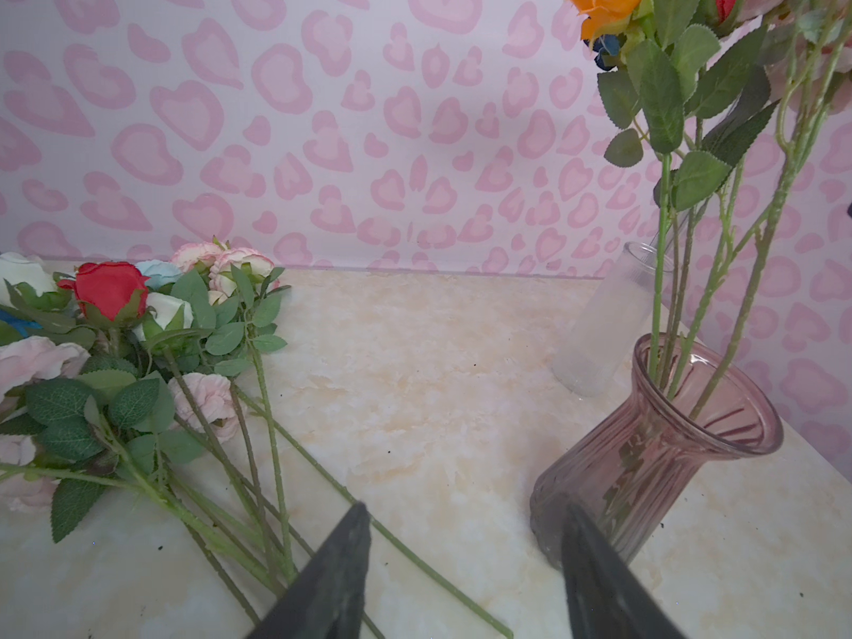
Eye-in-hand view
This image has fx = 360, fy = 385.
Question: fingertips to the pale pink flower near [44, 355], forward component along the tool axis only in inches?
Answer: 7.1 in.

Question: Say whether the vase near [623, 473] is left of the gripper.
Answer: No.

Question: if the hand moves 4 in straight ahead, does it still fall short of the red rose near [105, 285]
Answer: Yes.

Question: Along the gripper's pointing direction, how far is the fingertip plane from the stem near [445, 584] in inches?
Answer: 4.6 in.

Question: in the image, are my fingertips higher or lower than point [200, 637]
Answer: Higher.

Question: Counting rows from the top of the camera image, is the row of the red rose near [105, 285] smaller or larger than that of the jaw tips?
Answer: Smaller.

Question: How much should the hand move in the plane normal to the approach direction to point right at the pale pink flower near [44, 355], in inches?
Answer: Left by 12.7 in; down by 2.4 in.

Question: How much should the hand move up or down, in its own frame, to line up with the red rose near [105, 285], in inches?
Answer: Down by 1.1 in.

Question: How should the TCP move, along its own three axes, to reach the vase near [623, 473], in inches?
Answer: Right by 4.9 in; down by 5.2 in; forward by 5.2 in.

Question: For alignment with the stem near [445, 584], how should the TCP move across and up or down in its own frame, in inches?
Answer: Left by 0.5 in; down by 9.3 in.

